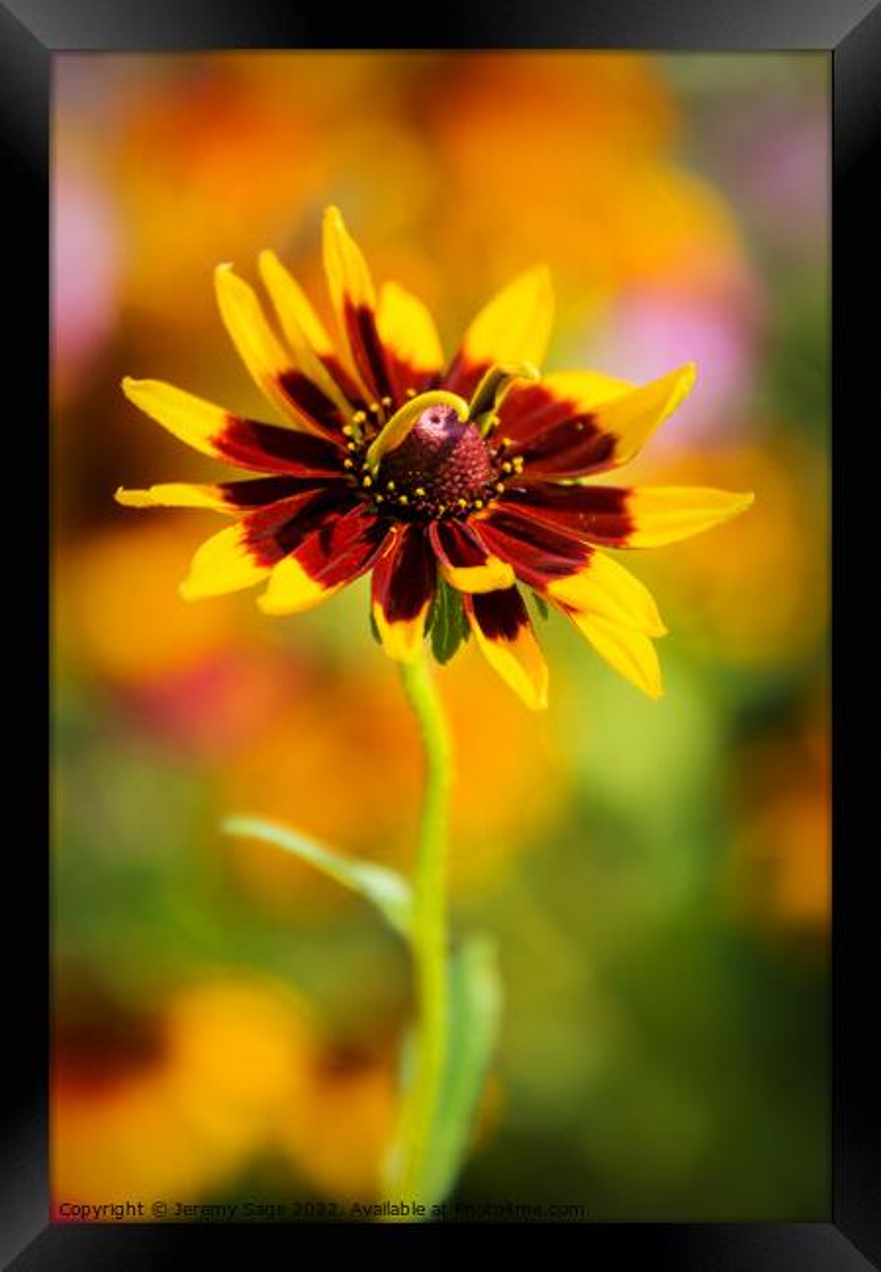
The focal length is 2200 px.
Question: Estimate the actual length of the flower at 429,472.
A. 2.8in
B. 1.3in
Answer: A

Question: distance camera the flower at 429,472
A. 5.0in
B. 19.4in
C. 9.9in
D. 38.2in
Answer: C

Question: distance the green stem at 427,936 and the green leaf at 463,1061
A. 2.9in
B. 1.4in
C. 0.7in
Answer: C

